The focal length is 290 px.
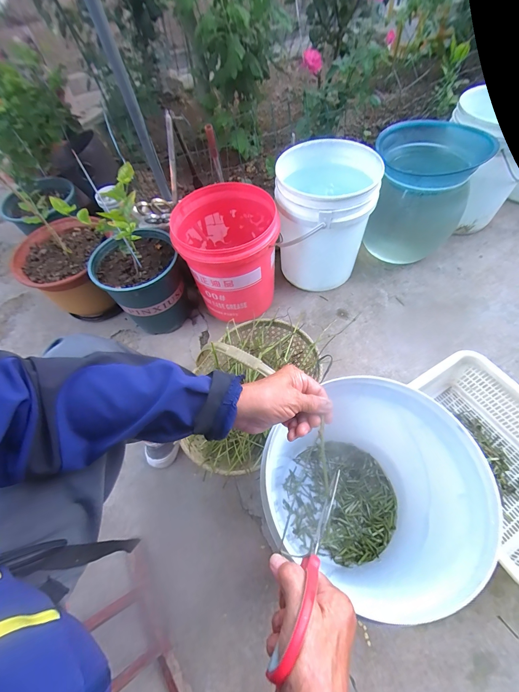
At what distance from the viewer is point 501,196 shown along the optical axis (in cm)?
104.8

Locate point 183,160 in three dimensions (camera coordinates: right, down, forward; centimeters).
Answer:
(-36.7, -89.6, 141.6)

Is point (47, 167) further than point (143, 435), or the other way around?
point (47, 167)

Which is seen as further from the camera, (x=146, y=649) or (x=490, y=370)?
(x=490, y=370)

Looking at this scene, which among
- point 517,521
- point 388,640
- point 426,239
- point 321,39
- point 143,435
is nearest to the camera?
point 143,435

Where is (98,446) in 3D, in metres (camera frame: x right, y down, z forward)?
(-0.182, 0.114, 0.331)

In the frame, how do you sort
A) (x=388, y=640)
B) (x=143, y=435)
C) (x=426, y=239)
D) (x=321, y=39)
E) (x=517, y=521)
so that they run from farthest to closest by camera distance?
1. (x=321, y=39)
2. (x=426, y=239)
3. (x=517, y=521)
4. (x=388, y=640)
5. (x=143, y=435)

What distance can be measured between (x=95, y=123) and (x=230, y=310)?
1.58m

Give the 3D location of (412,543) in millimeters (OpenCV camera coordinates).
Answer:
(286, 368, 547)

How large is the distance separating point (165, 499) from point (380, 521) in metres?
0.53

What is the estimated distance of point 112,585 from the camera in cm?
64.7

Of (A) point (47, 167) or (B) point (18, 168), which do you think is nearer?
(B) point (18, 168)

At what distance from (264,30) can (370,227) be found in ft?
2.47

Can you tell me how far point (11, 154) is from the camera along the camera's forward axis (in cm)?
114.3

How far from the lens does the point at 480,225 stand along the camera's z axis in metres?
1.13

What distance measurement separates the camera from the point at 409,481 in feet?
1.98

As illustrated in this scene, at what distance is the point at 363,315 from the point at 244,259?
479 millimetres

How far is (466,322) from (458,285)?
0.17 m

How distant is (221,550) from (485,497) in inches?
22.23

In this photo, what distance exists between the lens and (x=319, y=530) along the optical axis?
0.67m

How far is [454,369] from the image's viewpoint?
2.517ft

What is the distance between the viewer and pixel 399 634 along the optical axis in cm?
57.7

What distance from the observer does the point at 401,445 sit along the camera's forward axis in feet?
1.96
